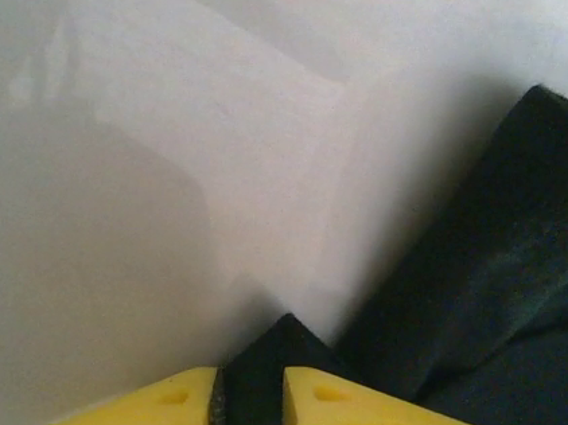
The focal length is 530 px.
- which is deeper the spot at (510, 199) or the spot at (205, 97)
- the spot at (510, 199)
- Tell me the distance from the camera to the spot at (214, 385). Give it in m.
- 0.083 metres
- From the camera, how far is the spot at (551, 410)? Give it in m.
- 0.156 metres
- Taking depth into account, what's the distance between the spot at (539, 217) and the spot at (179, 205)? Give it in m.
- 0.067 metres
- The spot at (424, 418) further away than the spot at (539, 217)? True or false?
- false
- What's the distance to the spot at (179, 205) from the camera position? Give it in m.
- 0.085 metres
